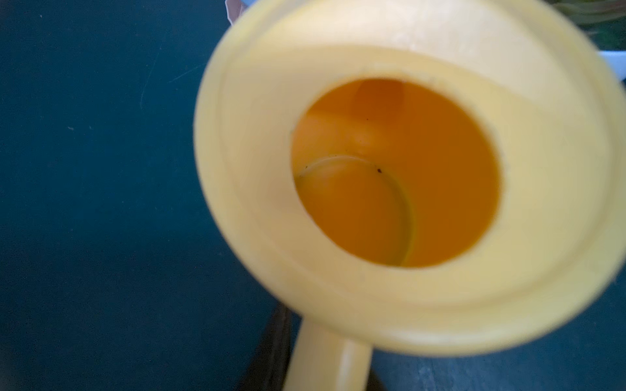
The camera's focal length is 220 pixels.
Input: Determine the distance from the surface at (x=269, y=344) to the surface at (x=66, y=241).
Options: 192 millimeters | 93 millimeters
Output: 192 millimeters
Input: What distance is the surface at (x=269, y=344) from the camera at?
Options: 38 millimeters | 70 millimeters
Output: 70 millimeters
Input: When you look at this picture and think about how far things are from the camera, which would you say is nearer, the surface at (x=179, y=254) or the surface at (x=157, y=82)?
Options: the surface at (x=179, y=254) | the surface at (x=157, y=82)
Output: the surface at (x=179, y=254)
Input: What's the depth of the surface at (x=53, y=85) in this frame?
Options: 102 millimeters | 212 millimeters | 49 millimeters
Output: 212 millimeters
Input: Give the depth of the surface at (x=215, y=27) relative to the camera.
Options: 107 millimeters | 51 millimeters | 225 millimeters
Output: 225 millimeters
Input: the depth at the surface at (x=66, y=241)?
Options: 685 millimeters | 163 millimeters | 263 millimeters | 424 millimeters
Output: 163 millimeters
Input: Distance of the surface at (x=92, y=277) from the lens?
Options: 242 millimeters | 607 millimeters | 153 millimeters | 384 millimeters
Output: 153 millimeters
